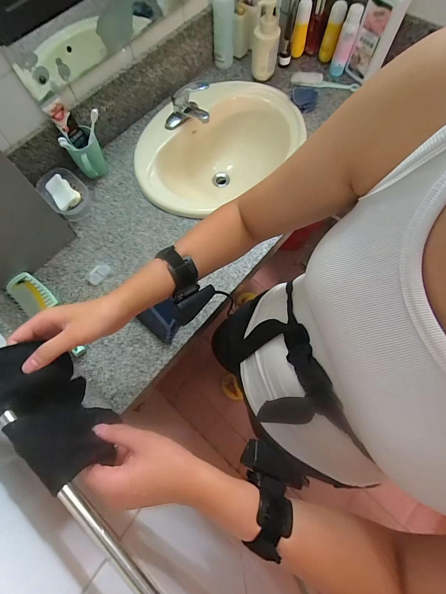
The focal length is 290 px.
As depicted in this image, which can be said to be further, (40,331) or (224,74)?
(224,74)

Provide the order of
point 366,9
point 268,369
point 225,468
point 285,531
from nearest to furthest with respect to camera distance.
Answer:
point 285,531 → point 268,369 → point 366,9 → point 225,468

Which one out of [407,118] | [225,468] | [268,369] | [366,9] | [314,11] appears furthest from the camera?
[225,468]

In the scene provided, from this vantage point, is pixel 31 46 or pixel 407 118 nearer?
pixel 407 118

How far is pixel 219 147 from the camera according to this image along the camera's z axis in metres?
0.920

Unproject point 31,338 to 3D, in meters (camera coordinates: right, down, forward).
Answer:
(-0.209, 0.045, 0.311)

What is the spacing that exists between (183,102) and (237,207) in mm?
577

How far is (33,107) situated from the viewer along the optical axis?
615mm

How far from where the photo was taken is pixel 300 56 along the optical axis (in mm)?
936

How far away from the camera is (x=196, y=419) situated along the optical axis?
1.282 metres

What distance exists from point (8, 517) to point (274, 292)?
0.428m

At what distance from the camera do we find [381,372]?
0.255 metres

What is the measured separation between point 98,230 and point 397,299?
0.712 metres

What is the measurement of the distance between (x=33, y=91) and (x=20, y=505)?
2.476ft

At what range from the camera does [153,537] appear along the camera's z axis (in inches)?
15.21

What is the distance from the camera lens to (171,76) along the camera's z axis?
0.823m

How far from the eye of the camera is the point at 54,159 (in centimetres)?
72.1

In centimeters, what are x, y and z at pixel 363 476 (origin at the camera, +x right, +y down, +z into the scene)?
(18.5, 23.7, 40.8)

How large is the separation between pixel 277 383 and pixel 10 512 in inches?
11.99

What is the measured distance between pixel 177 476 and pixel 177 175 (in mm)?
807

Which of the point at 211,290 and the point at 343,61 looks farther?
the point at 343,61

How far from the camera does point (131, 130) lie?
831 millimetres

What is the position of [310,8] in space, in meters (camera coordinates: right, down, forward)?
(0.258, -0.859, 0.842)
